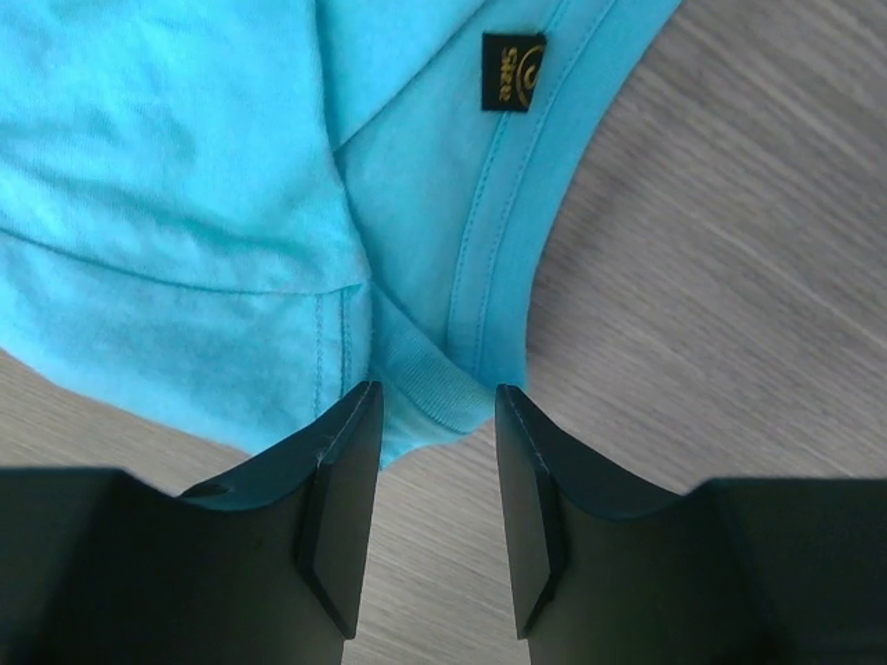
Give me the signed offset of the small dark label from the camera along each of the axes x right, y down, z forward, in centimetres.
(1.5, -6.3, 12.3)

